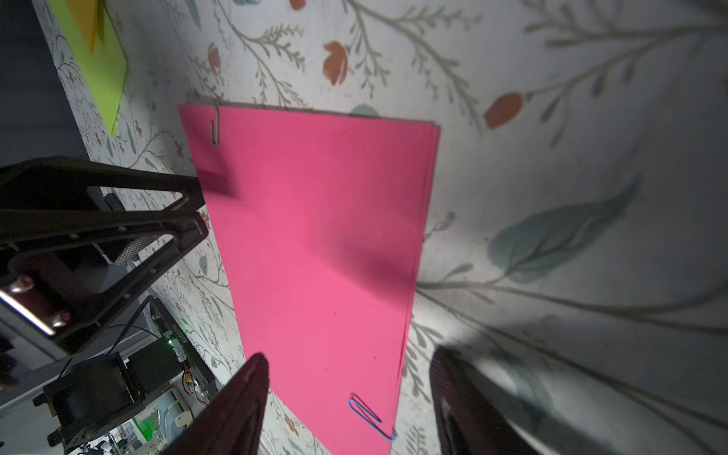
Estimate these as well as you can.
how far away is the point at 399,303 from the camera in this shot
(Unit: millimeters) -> 97
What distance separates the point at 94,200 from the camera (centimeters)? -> 15.2
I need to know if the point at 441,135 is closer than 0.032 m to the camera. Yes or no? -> No
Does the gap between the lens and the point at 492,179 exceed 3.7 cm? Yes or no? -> Yes
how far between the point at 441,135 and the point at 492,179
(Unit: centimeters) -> 1.7
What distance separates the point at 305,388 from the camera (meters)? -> 0.174
